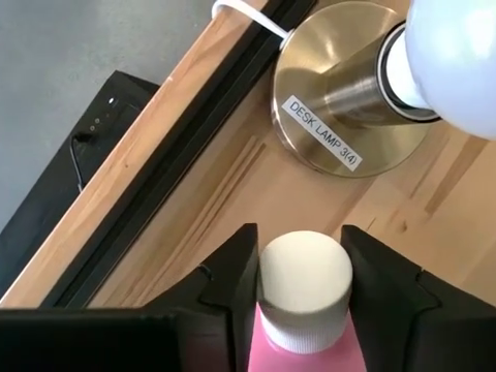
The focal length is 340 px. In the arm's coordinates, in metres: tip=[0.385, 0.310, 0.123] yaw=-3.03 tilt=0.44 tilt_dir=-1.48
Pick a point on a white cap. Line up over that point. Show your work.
White cap: at (304, 258)
Going straight down, the gripper lands at: (301, 246)
Gap right in the picture ≈ -0.001 m
Gap up in the picture ≈ -0.002 m
Picture right, in the arm's axes = (cos(yaw), sin(yaw)) = (cos(-3.03), sin(-3.03)) = (-0.994, -0.111)
Picture up, in the arm's axes = (-sin(yaw), cos(yaw)) = (0.111, -0.994)
Move = gap right · picture right + gap up · picture up = -0.001 · (-0.994, -0.111) + (-0.002) · (0.111, -0.994) = (0.001, 0.002) m
Goal = tip + move = (0.385, 0.310) + (0.001, 0.002) = (0.386, 0.312) m
Length of the move = √(0.001² + 0.002²) = 0.002 m
Already lined up (within 0.02 m)? 0.002 < 0.02, so yes
